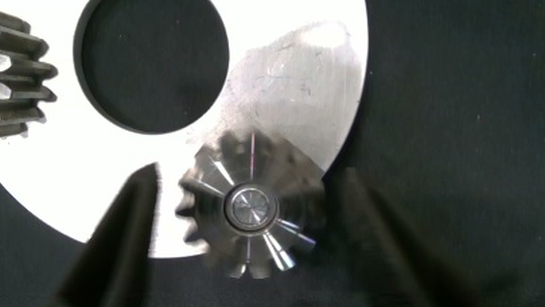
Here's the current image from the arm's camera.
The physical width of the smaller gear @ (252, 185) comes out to 38 millimeters.
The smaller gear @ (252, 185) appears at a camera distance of 113 millimeters.
